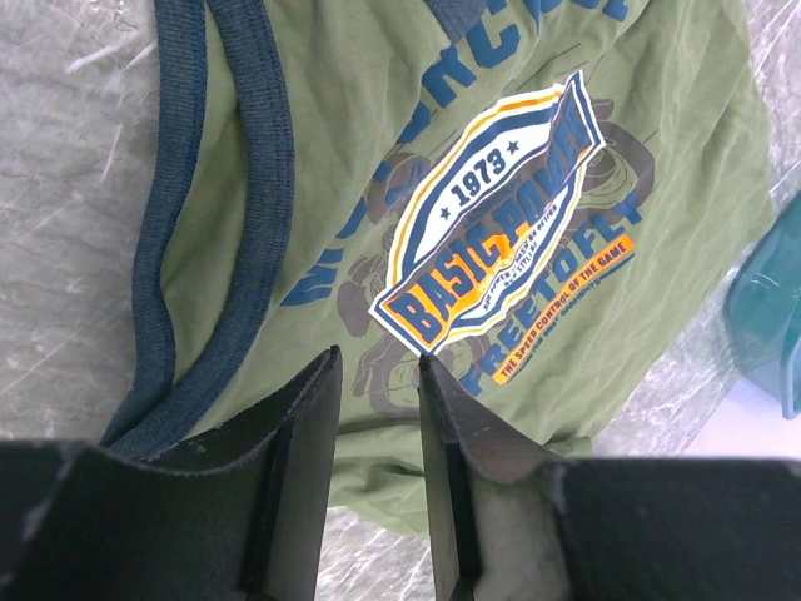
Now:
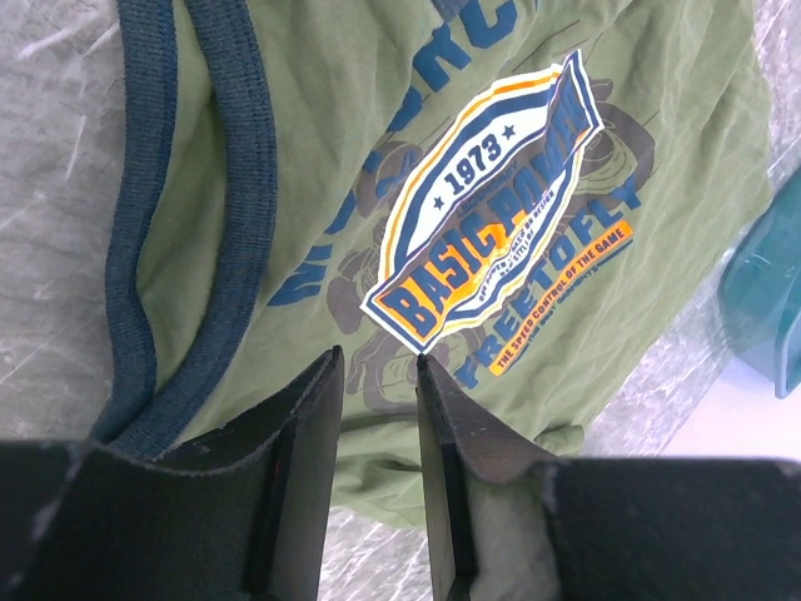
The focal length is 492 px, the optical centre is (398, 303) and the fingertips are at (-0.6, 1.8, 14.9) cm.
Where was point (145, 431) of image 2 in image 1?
[163, 420]
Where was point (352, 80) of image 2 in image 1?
[365, 95]
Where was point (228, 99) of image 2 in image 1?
[251, 111]
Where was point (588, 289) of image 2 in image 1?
[591, 302]
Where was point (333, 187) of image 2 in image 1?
[346, 193]
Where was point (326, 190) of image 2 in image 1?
[338, 197]
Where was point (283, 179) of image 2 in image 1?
[300, 185]
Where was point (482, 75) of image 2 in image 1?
[487, 93]
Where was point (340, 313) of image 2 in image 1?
[349, 316]
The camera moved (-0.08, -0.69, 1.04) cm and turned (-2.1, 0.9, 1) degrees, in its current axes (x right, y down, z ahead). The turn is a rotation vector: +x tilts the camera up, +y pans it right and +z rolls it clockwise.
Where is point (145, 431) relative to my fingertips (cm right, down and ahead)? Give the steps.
Same point in image 1: (163, 420)
Lens distortion: small
Corrected for the turn = (163, 420) rotated by (2.1, -0.9, -1) degrees = (157, 406)
Shift in y = 406 - 431 = -25 px
Pixels from centre = 406 - 303 = 103 px
Depth = (focal length × move down - pixels from centre × move ahead) / shift = (492 × (-0.69) - 103 × 1.04) / (-25) = (-339.48 - 107.12) / (-25) = -446.6 / (-25) = 17.9 cm
Right of the camera ≈ -9.4 cm
Down from the camera ≈ 4.7 cm
From the fingertips = (right, down, depth) - fingertips = (-9.4, 4.7, 17.9) - (-0.6, 1.8, 14.9) = (-8.8, 2.9, 3.0) cm
Would the fingertips close on that exact spot? no
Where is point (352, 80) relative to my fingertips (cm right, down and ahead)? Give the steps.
Same point in image 1: (365, 95)
Lens distortion: small
Corrected for the turn = (365, 95) rotated by (2.1, -0.9, -1) degrees = (353, 74)
Shift in y = 74 - 80 = -6 px, too small to triangulate
Estimated depth ≈ 15.5 cm
Right of the camera = (x - centre x) × depth / focal length = (352 - 398) × 15.5 / 492 = -1.4 cm
Down from the camera = (y - centre y) × depth / focal length = (80 - 303) × 15.5 / 492 = -7.0 cm
From the fingertips = (right, down, depth) - fingertips = (-1.4, -7.0, 15.5) - (-0.6, 1.8, 14.9) = (-0.8, -8.8, 0.6) cm
Would the fingertips close on that exact spot? no
